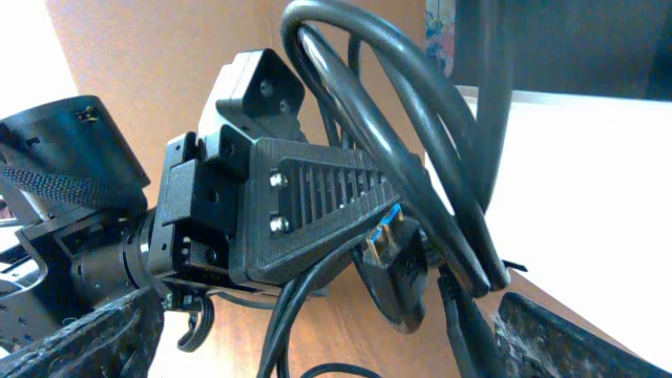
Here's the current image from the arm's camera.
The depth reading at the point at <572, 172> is 23.7 in.
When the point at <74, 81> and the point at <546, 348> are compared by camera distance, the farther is the point at <74, 81>.
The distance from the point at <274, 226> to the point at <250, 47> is 28.7 in.
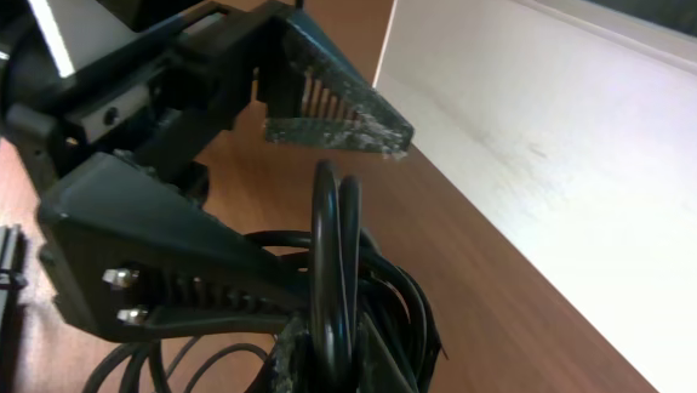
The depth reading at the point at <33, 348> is 16.5 in.
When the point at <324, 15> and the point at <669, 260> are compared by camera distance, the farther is the point at <324, 15>.
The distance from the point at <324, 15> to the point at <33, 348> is 31.3 in.
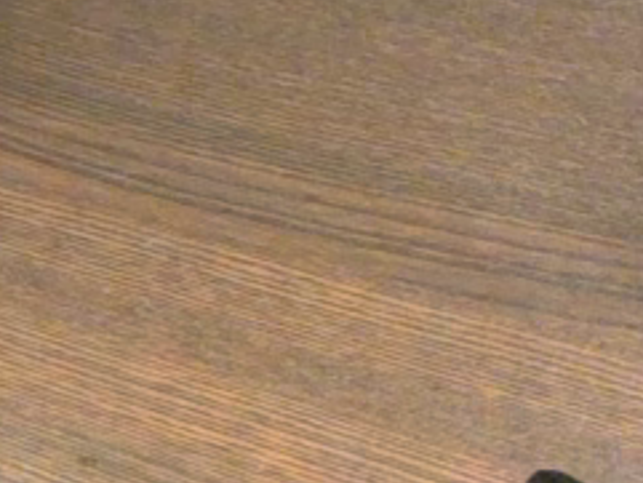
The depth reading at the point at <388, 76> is 13.4 in.
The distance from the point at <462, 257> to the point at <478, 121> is 2.1 in.
